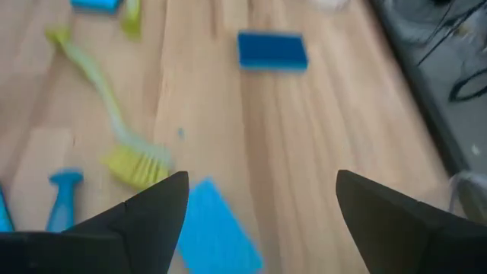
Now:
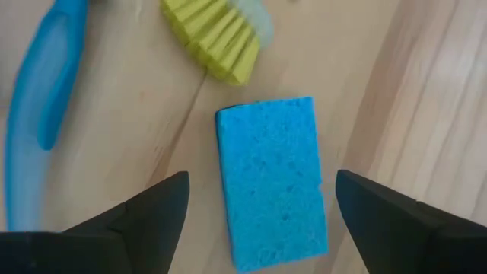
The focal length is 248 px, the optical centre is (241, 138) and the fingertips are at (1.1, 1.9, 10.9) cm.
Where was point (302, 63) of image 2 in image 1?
[200, 162]
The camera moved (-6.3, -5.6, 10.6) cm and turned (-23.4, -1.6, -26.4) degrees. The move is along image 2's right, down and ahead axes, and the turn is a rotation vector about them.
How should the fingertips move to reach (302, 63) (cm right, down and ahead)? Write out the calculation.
In image 1: (200, 162)
Lens distortion: small
Without the rotation = (200, 162) rotated by (23.4, 1.6, 26.4) degrees = (222, 41)
Parallax in x = 222 - 302 = -80 px
Pixels from centre = 222 - 241 = -19 px
Depth = (focal length × move right - pixels from centre × move ahead) / parallax = (248 × (-6.3) - (-19) × 10.6) / (-80) = (-1562.4 - (-201.4)) / (-80) = -1361 / (-80) = 17.0 cm
Right of the camera = (x - centre x) × depth / focal length = (302 - 241) × 17.0 / 248 = 4.2 cm
Down from the camera = (y - centre y) × depth / focal length = (63 - 138) × 17.0 / 248 = -5.1 cm
Offset = (right, down, depth) - fingertips = (4.2, -5.1, 17.0) - (1.1, 1.9, 10.9) = (3.1, -7.0, 6.1) cm
Would the fingertips close on that exact spot? no
